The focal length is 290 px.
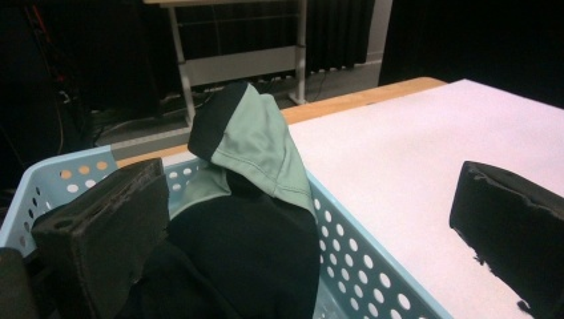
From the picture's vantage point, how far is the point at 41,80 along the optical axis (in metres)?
1.20

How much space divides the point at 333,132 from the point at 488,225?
398 millimetres

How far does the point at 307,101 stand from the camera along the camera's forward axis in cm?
205.6

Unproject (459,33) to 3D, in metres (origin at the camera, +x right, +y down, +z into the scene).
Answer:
(0.765, -0.545, 1.237)

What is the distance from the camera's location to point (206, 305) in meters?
0.15

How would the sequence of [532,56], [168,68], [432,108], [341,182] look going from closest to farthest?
[341,182] < [432,108] < [532,56] < [168,68]

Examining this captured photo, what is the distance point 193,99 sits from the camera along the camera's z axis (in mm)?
2070

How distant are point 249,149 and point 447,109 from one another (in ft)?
1.50

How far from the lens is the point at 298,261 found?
183mm

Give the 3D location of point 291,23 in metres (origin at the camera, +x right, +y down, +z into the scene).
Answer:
(0.070, -0.993, 2.089)

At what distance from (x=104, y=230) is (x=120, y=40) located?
169.9cm

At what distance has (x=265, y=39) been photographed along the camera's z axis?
2.03 m

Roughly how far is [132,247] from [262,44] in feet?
7.03

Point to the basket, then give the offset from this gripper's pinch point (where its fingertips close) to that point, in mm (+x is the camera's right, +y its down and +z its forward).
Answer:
(373, 265), offset (47, 58, 66)

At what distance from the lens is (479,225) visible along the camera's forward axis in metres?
0.08

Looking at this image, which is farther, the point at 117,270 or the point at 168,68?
the point at 168,68

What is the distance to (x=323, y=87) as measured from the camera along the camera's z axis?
7.516 feet

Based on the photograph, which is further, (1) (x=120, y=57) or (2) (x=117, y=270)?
(1) (x=120, y=57)
